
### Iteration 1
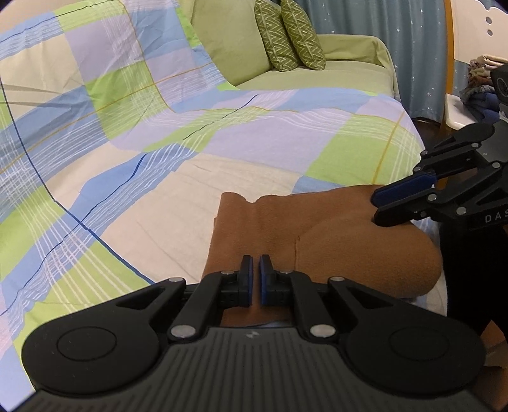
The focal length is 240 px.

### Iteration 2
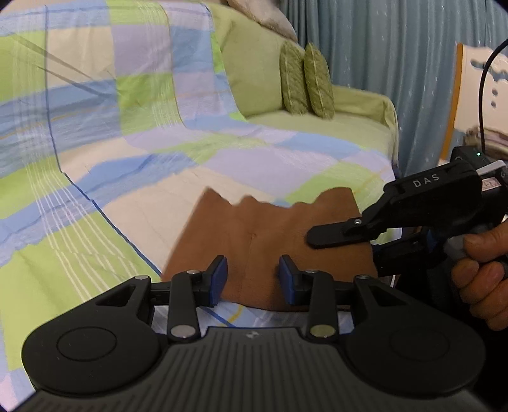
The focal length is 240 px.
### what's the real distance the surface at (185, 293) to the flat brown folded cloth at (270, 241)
0.097 m

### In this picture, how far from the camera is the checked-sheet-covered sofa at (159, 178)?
0.314 m

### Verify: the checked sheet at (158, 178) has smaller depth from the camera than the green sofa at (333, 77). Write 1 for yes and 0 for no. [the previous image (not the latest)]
1

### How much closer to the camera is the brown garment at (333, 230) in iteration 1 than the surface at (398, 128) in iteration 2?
1.121 m

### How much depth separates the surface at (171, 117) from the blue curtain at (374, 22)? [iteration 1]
0.473 m

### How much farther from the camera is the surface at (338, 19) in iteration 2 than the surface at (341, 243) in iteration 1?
1.004 m

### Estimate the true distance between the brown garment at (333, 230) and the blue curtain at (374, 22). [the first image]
1.524 m

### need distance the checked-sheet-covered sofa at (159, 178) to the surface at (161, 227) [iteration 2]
0.114 m

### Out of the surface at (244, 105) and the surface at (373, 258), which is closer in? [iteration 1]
The surface at (373, 258)

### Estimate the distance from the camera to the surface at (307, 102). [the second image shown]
1.045 m

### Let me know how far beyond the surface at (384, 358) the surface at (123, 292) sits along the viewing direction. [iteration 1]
0.114 m

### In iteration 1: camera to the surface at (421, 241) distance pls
0.123 m

